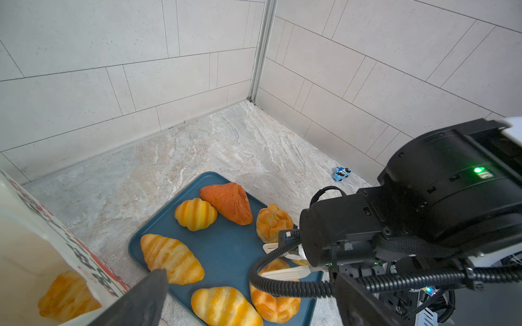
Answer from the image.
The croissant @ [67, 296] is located 14 in from the end effector's fingertips.
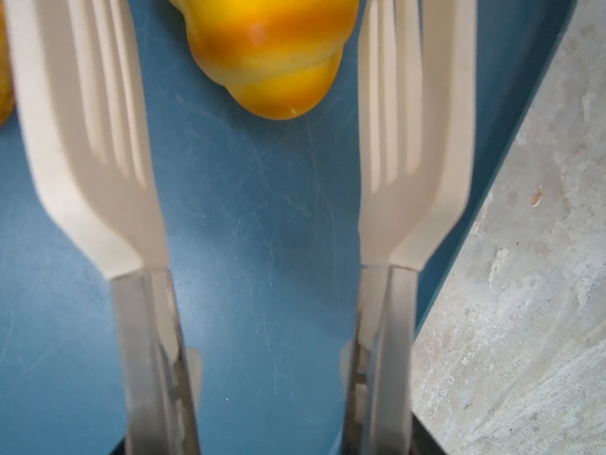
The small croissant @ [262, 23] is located 4 in from the end effector's fingertips.
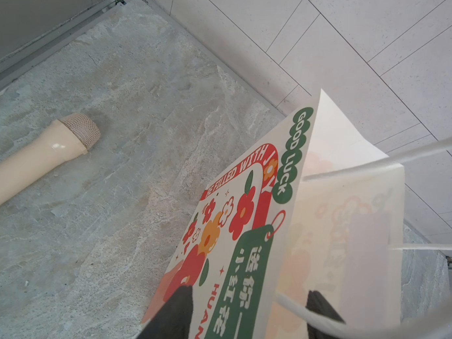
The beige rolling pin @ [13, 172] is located 12 in from the end effector's fingertips.
